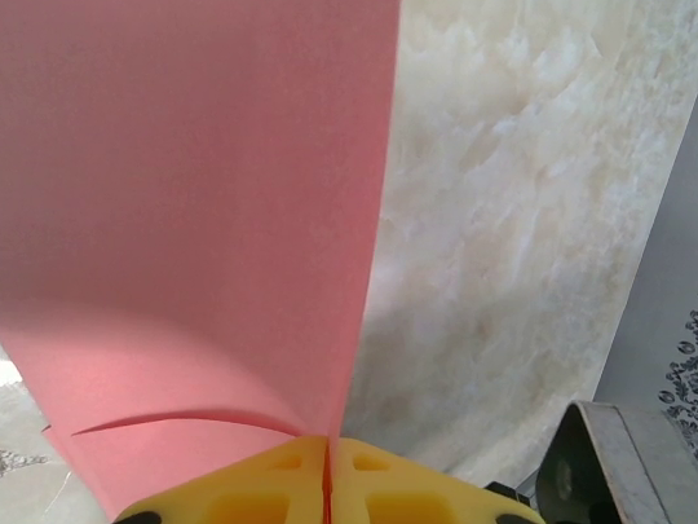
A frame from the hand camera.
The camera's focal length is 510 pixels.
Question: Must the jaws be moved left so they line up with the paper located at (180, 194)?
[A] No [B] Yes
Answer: [B]

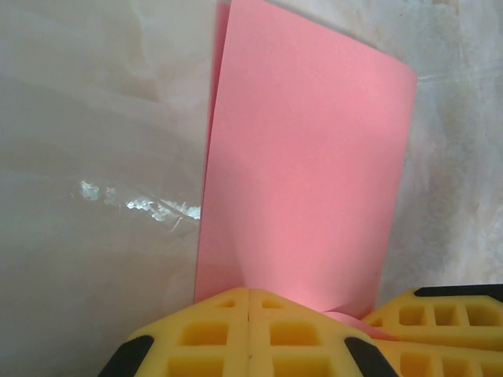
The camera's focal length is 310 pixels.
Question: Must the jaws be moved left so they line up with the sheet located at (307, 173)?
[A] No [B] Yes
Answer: [A]

